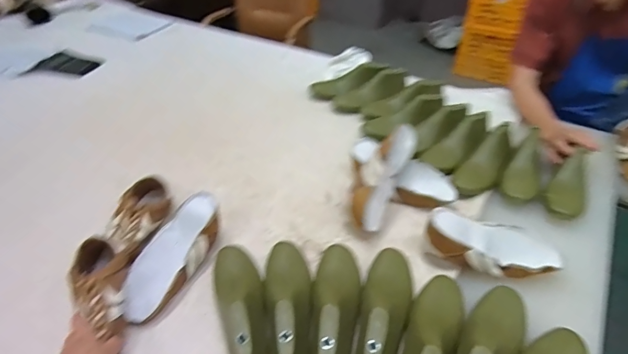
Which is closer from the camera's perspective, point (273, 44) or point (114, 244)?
point (114, 244)

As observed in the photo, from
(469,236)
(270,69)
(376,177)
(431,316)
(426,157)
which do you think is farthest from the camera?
(270,69)

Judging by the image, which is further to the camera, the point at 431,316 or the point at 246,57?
the point at 246,57

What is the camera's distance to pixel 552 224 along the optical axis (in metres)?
0.808

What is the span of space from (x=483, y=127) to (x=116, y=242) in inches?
33.43

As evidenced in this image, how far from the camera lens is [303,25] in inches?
81.05

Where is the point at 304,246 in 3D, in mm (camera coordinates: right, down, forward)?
(-19, 136, 789)

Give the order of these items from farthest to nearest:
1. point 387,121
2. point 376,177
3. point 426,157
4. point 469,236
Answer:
point 387,121 > point 426,157 > point 376,177 > point 469,236

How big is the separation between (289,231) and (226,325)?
0.280 metres

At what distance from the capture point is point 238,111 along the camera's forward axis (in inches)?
48.60

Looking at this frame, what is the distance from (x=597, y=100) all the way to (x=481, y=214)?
2.232ft

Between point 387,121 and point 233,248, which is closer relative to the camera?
point 233,248

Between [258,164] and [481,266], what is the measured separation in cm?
56.8

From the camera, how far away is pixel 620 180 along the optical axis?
923 mm

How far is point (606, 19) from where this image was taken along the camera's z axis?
1.090m

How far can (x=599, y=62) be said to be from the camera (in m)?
1.151

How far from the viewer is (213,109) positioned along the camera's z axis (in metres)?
1.206

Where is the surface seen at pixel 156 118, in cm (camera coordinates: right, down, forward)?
(-41.2, -15.4, 104.7)

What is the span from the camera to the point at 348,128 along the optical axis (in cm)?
111.5

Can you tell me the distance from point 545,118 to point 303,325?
83.6cm

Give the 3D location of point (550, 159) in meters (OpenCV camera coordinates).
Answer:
(0.557, -0.040, 0.945)

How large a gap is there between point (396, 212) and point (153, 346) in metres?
0.511

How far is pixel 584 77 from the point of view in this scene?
1.178 m
